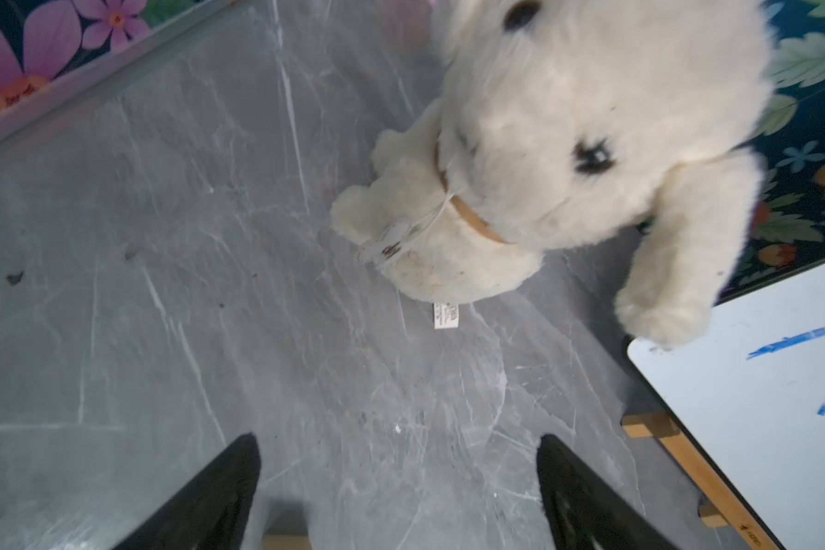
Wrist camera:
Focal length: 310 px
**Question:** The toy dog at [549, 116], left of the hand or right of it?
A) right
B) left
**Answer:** A

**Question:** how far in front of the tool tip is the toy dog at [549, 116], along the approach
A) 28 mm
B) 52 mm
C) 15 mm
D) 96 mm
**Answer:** B

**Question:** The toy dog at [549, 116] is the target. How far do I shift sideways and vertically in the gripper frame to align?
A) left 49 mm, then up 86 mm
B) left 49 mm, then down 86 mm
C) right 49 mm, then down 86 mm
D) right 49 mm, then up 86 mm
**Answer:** D

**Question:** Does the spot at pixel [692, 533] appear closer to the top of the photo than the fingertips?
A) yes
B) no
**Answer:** B

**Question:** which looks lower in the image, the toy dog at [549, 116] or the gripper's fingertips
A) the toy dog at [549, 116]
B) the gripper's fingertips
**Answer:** B

